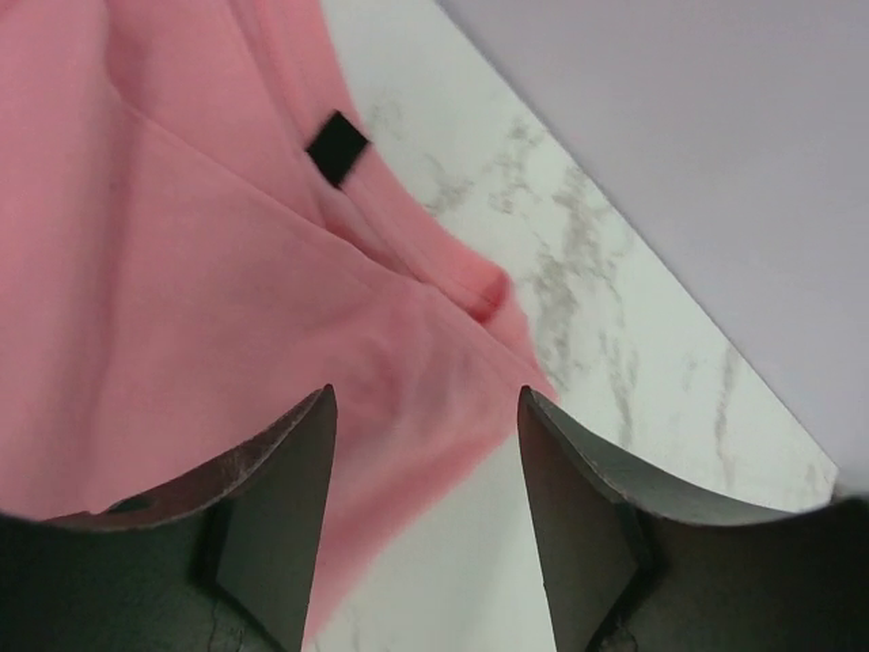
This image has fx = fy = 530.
### Please estimate how far the small black tag at 340,143 lies from the pink cloth at 192,281. (in centimeters) A rough figure will do. Spell it out.
Six centimetres

